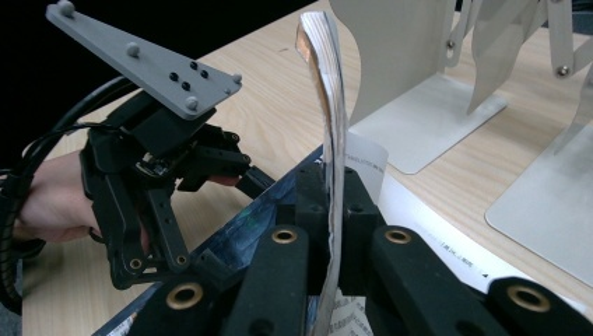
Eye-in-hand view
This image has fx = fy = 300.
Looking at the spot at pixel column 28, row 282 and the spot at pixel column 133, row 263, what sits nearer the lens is the spot at pixel column 133, row 263.
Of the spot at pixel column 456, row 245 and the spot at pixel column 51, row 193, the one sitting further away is the spot at pixel column 456, row 245.
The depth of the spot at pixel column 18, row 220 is 18.1 cm.
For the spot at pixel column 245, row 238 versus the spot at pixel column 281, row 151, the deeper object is the spot at pixel column 281, row 151.
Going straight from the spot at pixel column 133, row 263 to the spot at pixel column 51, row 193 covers 7.7 cm.
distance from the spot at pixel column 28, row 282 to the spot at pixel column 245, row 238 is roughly 19.3 cm
